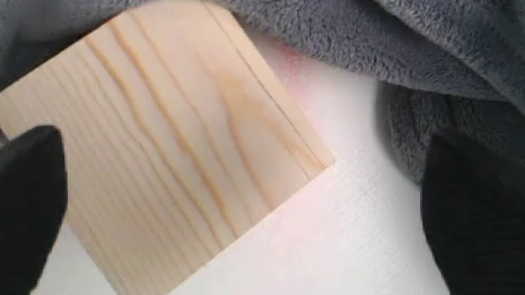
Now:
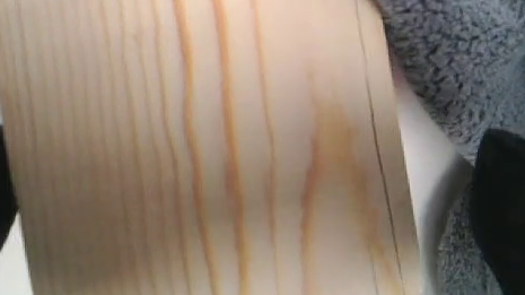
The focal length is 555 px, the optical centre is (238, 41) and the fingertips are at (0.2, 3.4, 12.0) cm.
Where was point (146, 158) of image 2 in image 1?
[126, 156]
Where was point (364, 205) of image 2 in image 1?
[268, 120]
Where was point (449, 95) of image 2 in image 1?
[297, 35]
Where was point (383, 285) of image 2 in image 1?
[304, 163]
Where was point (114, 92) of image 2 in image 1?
[90, 130]
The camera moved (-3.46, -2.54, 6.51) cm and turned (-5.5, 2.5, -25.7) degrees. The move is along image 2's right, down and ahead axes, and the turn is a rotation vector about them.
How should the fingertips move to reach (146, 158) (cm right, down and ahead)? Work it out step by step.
Same point in image 1: (126, 156)
Lens distortion: small
With the camera's turn undone = (126, 156) rotated by (5.5, -2.5, 25.7) degrees = (75, 39)
Shift in y = 39 - 158 = -119 px
Pixels from centre = 39 - 41 = -2 px
Depth = (focal length · move down - pixels from centre · move ahead) / shift = (555 · (-2.54) - (-2) · 6.51) / (-119) = (-1409.7 - (-13.02)) / (-119) = -1396.68 / (-119) = 11.7 cm
Right of the camera = (x - centre x) · depth / focal length = (146 - 238) · 11.7 / 555 = -1.9 cm
Down from the camera = (y - centre y) · depth / focal length = (158 - 41) · 11.7 / 555 = 2.5 cm
From the fingertips = (right, down, depth) - fingertips = (-1.9, 2.5, 11.7) - (0.2, 3.4, 12.0) = (-2.1, -0.9, -0.3) cm
Would the fingertips close on that exact spot? maybe
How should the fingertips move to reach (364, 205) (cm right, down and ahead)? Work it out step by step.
Same point in image 1: (268, 120)
Lens distortion: small
With the camera's turn undone = (268, 120) rotated by (5.5, -2.5, 25.7) degrees = (219, 68)
Shift in x = 219 - 364 = -145 px
Pixels from centre = 219 - 238 = -19 px
Depth = (focal length · move right - pixels from centre · move ahead) / shift = (555 · (-3.46) - (-19) · 6.51) / (-145) = (-1920.3 - (-123.69)) / (-145) = -1796.61 / (-145) = 12.4 cm
Right of the camera = (x - centre x) · depth / focal length = (364 - 238) · 12.4 / 555 = 2.8 cm
Down from the camera = (y - centre y) · depth / focal length = (205 - 41) · 12.4 / 555 = 3.7 cm
From the fingertips = (right, down, depth) - fingertips = (2.8, 3.7, 12.4) - (0.2, 3.4, 12.0) = (2.6, 0.3, 0.4) cm
Would the fingertips close on that exact spot? maybe
